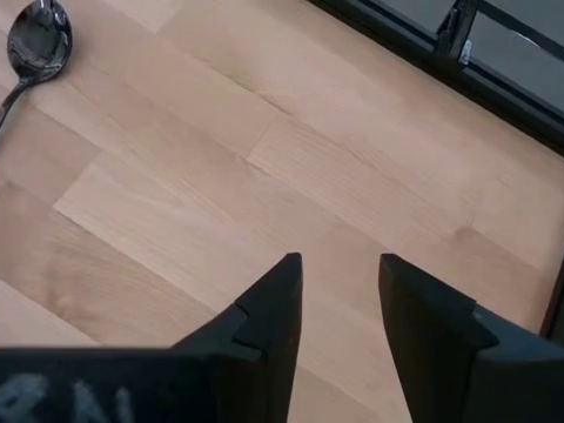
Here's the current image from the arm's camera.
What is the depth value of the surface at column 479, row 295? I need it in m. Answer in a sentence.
From the look of it, the surface at column 479, row 295 is 0.255 m from the camera.
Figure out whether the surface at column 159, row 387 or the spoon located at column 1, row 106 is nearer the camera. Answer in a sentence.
Measured from the camera, the closer of the spoon located at column 1, row 106 and the surface at column 159, row 387 is the surface at column 159, row 387.
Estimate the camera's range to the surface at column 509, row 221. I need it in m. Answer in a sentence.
The surface at column 509, row 221 is at a depth of 0.274 m.
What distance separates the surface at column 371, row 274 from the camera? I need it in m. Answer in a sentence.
Measured from the camera, the surface at column 371, row 274 is 0.250 m away.
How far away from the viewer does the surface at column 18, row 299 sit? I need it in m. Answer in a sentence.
The distance between the lens and the surface at column 18, row 299 is 0.222 m.
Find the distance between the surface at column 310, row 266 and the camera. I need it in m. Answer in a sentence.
The distance from the camera to the surface at column 310, row 266 is 0.247 m.
